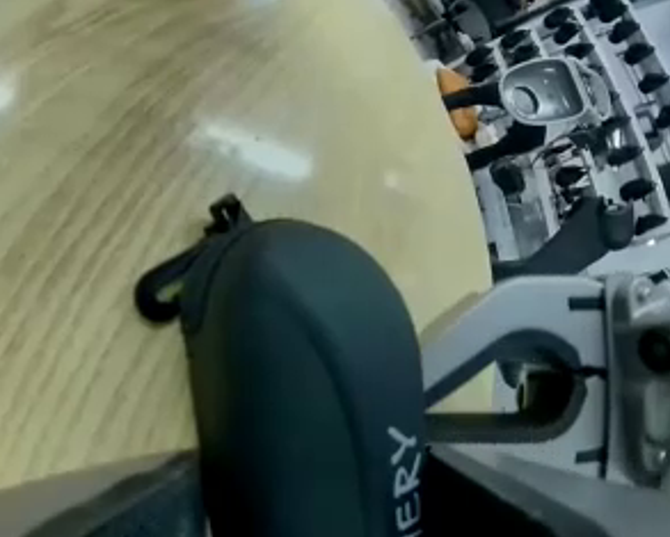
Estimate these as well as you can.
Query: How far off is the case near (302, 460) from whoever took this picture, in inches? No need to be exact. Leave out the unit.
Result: 3
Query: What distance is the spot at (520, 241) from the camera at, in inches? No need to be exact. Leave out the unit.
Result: 104
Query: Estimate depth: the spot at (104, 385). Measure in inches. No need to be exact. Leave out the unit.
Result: 3
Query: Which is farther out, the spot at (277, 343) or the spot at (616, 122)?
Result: spot at (616, 122)
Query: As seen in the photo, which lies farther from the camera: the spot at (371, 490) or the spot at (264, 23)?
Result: spot at (264, 23)
